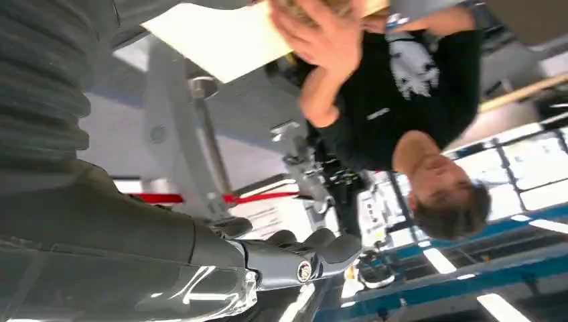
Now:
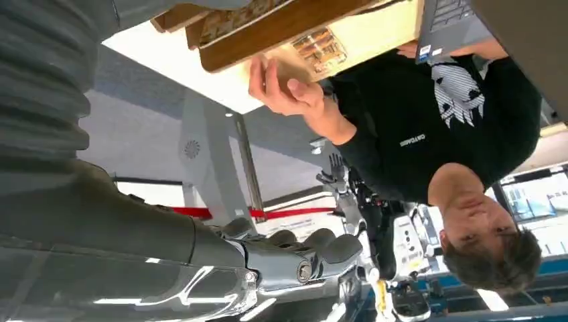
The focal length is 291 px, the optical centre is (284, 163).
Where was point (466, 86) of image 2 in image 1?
[421, 60]
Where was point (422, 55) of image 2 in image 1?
[390, 23]
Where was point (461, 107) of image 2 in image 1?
[417, 80]
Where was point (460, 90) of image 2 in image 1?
[416, 64]
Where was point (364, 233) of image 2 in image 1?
[331, 209]
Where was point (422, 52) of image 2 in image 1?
[390, 20]
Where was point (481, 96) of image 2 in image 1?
[434, 68]
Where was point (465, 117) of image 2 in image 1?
[420, 89]
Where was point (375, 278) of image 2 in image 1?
hidden
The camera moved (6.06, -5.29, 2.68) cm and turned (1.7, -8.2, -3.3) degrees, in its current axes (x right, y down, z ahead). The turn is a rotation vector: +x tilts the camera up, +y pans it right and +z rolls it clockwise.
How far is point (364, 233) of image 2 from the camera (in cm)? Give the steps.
Same point in image 1: (331, 209)
Lens distortion: small
Without the rotation = (331, 209) rotated by (-1.7, 8.2, 3.3) degrees = (372, 224)
Disparity in y = 224 − 233 = -9 px, too small to triangulate
Estimated depth ≈ 176.1 cm
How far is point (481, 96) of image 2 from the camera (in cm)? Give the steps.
Same point in image 1: (434, 68)
Lens distortion: small
Without the rotation = (434, 68) rotated by (-1.7, 8.2, 3.3) degrees = (495, 80)
Disparity in y = 80 − 96 = -16 px
Pixels from centre = 80 − 163 = -83 px
Depth = (focal length × move down − pixels from centre × move ahead) / disparity = (291 × (-5.29) − (-83) × 2.68) / (-16) = (-1539.39 − (-222.44)) / (-16) = -1316.95 / (-16) = 82.3 cm
